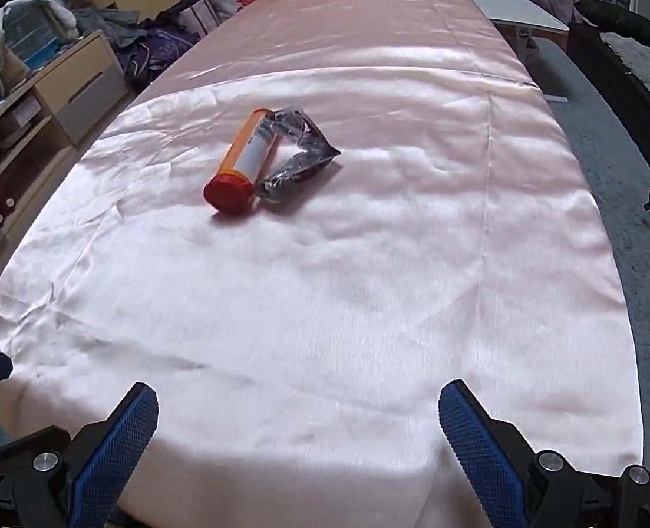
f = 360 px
Which of the surface at 191,68 and the surface at 6,198 is at the greater distance from the camera?
The surface at 6,198.
which one closer to camera, the surface at 416,248 or the surface at 77,73?
The surface at 416,248.
From this vantage point, how far off is the surface at 188,28? Roughly is fine.
Around 163 centimetres.
Figure out the depth difference between the surface at 330,114 and the closer surface at 505,405
Roughly is fine.
Around 16 centimetres.
